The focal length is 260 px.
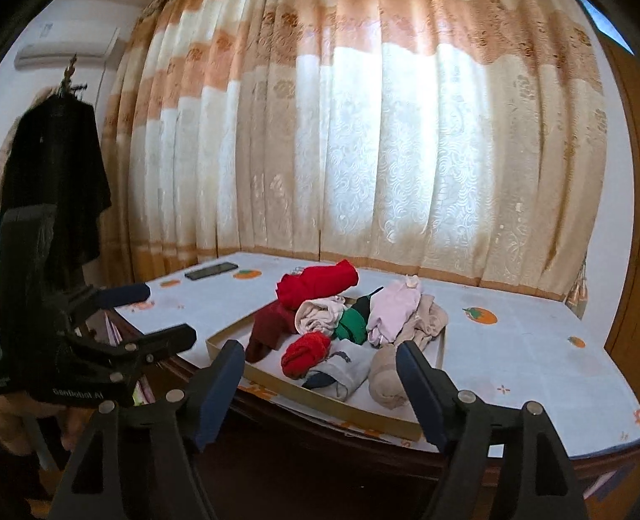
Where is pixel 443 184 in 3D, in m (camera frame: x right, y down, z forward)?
(0.323, -0.203, 0.597)

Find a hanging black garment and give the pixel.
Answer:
(52, 188)

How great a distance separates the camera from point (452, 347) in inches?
14.27

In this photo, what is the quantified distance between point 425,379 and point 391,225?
25.60 inches

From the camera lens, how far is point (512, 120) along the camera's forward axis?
17.76 inches

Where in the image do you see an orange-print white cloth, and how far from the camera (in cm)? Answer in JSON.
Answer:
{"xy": [525, 356], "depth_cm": 30.8}

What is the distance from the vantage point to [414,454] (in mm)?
187

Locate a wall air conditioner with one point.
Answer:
(64,48)

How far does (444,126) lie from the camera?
0.546 meters

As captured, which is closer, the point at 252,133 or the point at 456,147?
the point at 456,147

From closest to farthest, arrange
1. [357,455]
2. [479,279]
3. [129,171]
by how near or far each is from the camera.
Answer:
[357,455] → [479,279] → [129,171]

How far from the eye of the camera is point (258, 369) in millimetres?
278

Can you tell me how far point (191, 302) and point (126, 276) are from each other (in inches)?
48.18

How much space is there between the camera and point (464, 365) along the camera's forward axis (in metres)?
0.313

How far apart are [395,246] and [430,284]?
14.7cm

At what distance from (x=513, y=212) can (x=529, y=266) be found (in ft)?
0.526

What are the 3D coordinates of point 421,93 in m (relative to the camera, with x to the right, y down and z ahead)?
(0.275, -0.459, 0.556)

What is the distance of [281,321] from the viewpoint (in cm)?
39.2

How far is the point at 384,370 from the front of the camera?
0.814 feet

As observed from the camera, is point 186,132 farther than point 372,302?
Yes
